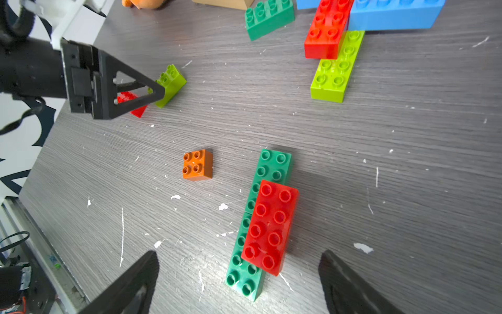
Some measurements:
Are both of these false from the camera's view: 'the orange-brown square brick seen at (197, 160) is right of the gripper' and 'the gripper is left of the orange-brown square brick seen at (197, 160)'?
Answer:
Yes.
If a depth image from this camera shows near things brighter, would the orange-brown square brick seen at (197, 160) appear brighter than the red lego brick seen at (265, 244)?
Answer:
No.
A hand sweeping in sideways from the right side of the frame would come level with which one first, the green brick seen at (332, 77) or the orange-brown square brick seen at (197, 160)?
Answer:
The green brick.
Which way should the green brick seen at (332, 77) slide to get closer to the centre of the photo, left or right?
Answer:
Left.
